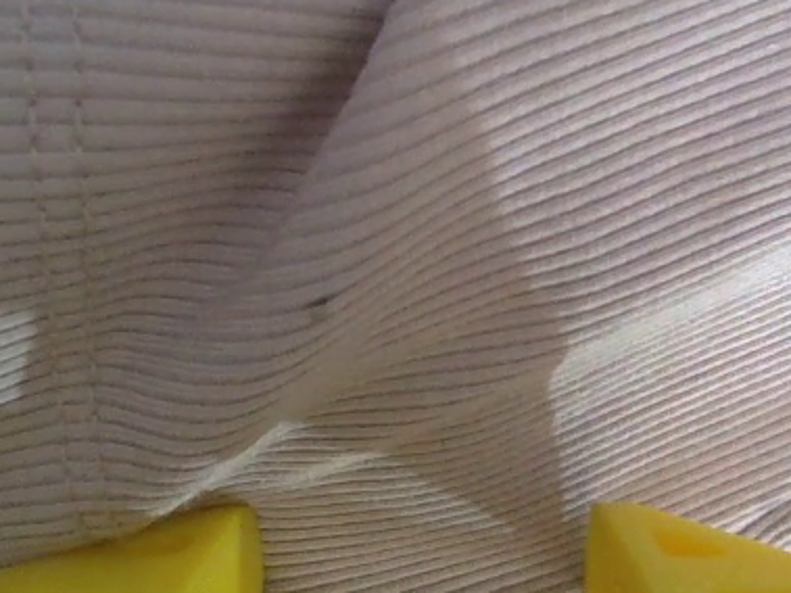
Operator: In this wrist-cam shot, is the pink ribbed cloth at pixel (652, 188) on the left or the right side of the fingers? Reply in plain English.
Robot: With respect to the fingers, the pink ribbed cloth is located on the right.
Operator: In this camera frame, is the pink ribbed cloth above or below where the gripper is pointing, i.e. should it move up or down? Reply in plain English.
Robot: To line up on the pink ribbed cloth, the camera view shows the gripper should go up.
